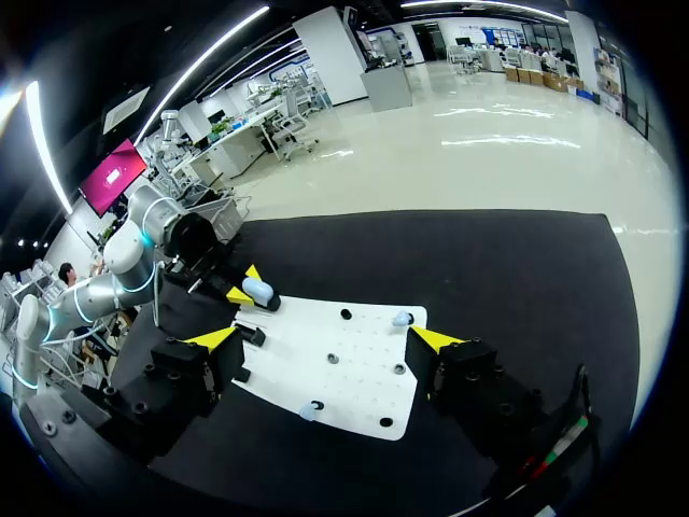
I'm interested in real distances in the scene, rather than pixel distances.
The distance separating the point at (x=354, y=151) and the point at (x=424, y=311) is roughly 101.6 inches.
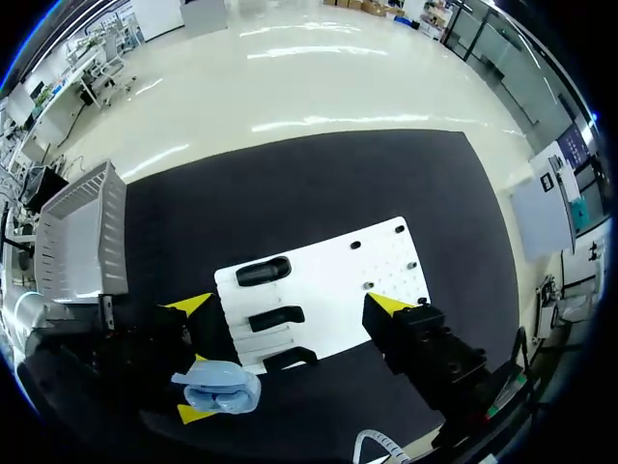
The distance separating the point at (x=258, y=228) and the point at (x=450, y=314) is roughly 13.9 inches.
